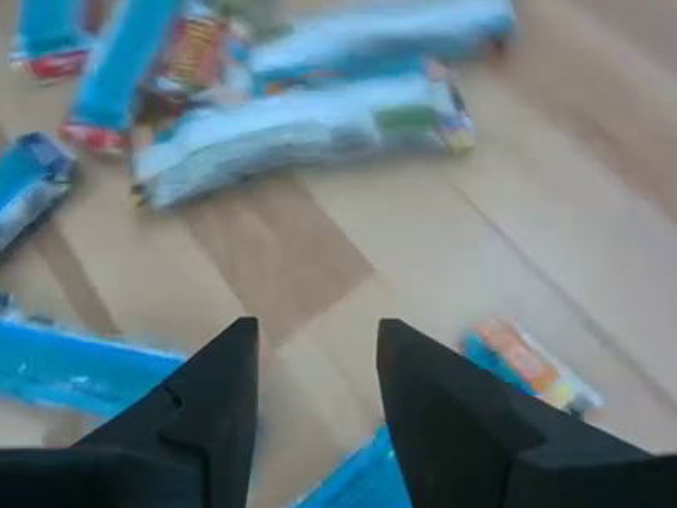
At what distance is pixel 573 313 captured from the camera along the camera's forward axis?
0.617 ft

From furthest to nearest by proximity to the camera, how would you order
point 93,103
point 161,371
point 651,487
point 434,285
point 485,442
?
point 93,103 → point 434,285 → point 161,371 → point 485,442 → point 651,487

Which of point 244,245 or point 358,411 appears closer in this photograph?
point 358,411

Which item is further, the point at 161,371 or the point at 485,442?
the point at 161,371

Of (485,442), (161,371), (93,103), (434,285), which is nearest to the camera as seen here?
(485,442)

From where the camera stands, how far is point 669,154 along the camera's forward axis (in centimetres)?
20.6

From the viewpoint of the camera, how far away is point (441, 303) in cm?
19.2

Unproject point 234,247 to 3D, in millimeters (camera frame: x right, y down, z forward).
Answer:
(-41, -3, 205)

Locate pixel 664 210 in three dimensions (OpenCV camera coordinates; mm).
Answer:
(111, -15, 199)

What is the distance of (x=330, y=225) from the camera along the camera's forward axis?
0.672 feet

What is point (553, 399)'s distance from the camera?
0.573 feet

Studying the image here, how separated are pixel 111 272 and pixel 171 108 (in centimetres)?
7.3

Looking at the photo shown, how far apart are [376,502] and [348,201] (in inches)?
4.14

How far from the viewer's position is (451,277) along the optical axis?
0.195m

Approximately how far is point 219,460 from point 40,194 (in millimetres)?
185

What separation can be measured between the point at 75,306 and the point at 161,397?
155 mm

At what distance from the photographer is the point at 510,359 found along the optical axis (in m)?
0.183

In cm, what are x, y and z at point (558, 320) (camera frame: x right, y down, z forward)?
(7.1, 2.2, 18.8)

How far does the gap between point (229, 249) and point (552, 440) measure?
157 mm

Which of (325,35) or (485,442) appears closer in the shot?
(485,442)

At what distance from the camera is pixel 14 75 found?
24.6cm

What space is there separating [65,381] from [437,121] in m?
0.161

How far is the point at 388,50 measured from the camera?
21.4cm
